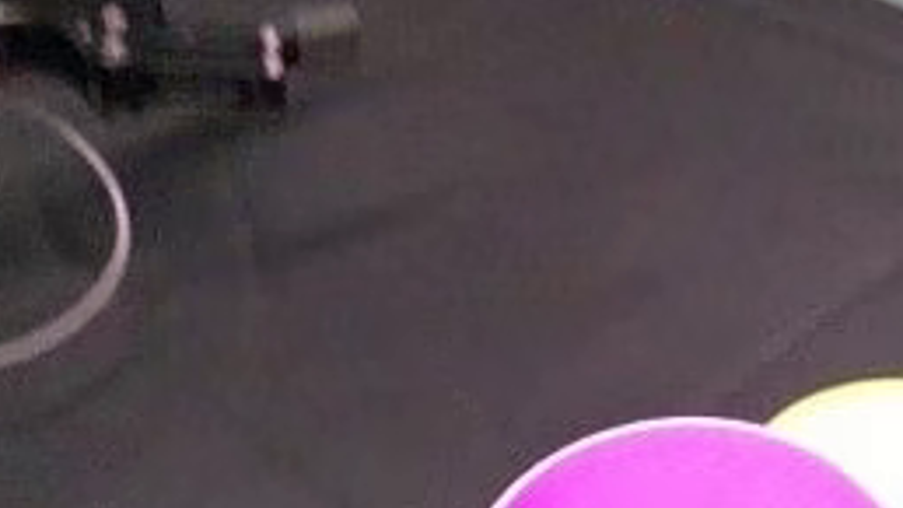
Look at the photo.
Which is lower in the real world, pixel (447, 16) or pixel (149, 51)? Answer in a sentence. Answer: The one that's lower is pixel (447, 16).
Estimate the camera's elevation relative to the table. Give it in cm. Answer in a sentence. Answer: The lens's height over the table is 27.9 cm.
